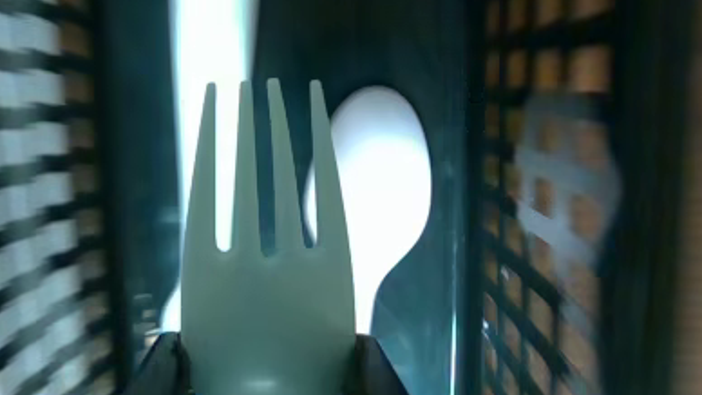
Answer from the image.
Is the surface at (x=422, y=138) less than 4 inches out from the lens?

no

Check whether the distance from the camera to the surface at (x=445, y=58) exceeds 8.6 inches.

no

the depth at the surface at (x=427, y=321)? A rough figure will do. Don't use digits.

seven inches

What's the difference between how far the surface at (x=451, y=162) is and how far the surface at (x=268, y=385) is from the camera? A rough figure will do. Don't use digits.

three inches

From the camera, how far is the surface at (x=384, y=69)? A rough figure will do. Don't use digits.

six inches

